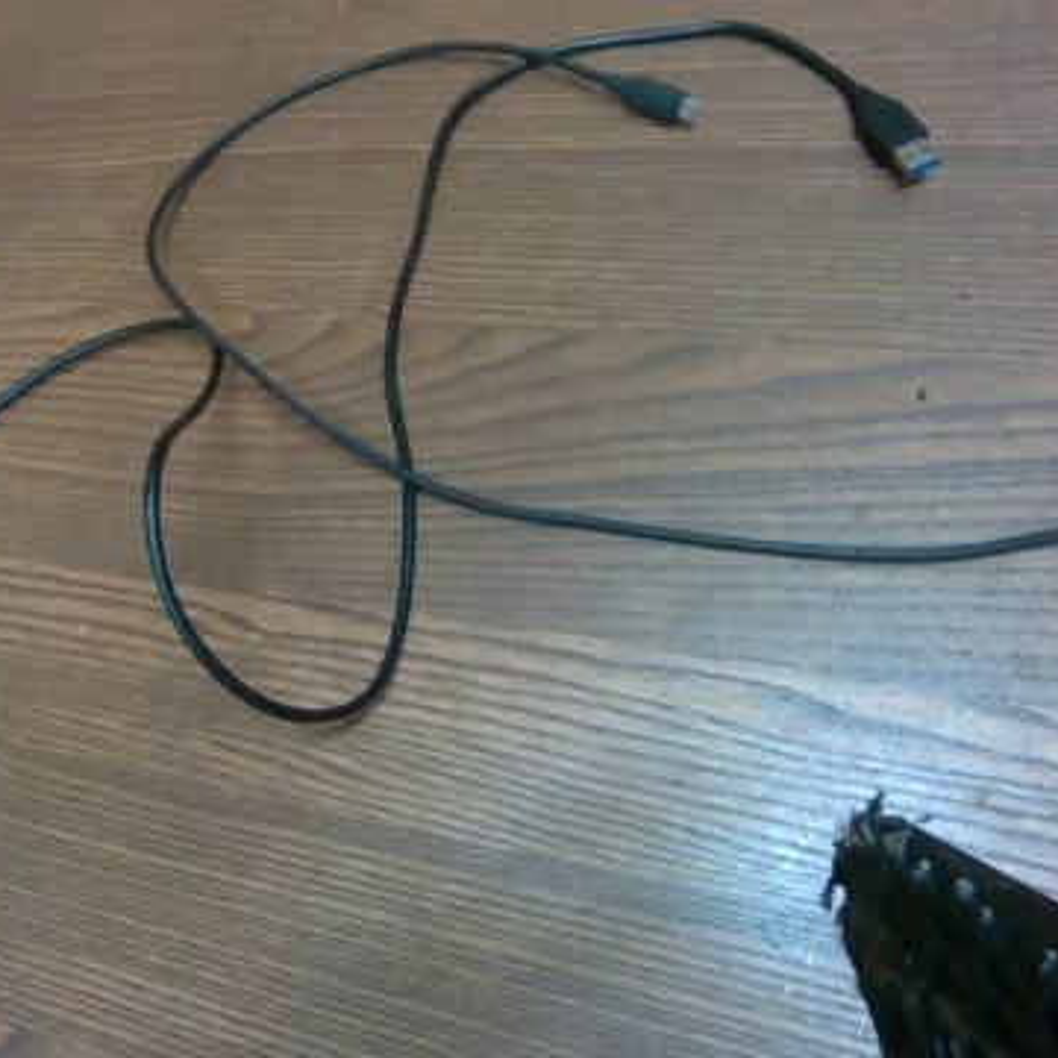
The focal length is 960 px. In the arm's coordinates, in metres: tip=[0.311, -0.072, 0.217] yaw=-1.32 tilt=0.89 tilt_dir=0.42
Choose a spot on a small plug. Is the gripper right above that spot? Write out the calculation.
Small plug: at (891, 130)
Going straight down, the gripper lands at: (528, 925)
Error right in the picture ≈ 0.152 m
Error up in the picture ≈ 0.277 m
Picture right, in the arm's axes = (cos(yaw), sin(yaw)) = (cos(-1.32), sin(-1.32)) = (0.248, -0.969)
Picture up, in the arm's axes = (-sin(yaw), cos(yaw)) = (0.969, 0.248)
Move = error right × picture right + error up × picture up = 0.152 × (0.248, -0.969) + 0.277 × (0.969, 0.248) = (0.306, -0.079) m
New position = tip + move = (0.311, -0.072) + (0.306, -0.079) = (0.617, -0.151) m
Length of the move = √(0.306² + (-0.079)²) = 0.316 m
Lined up (within 0.02 m)? 0.316 ≥ 0.02, so no
